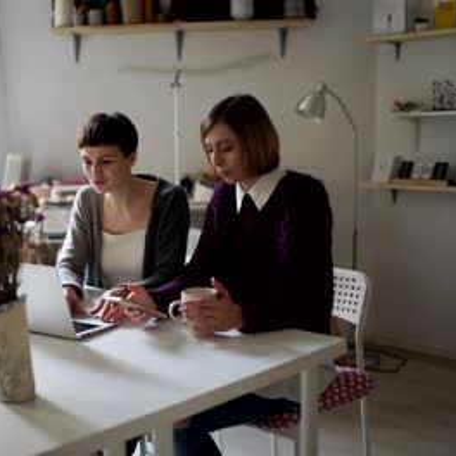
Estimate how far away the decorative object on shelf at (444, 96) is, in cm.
352.5
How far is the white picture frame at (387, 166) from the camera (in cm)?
372.1
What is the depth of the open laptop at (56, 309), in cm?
166.3
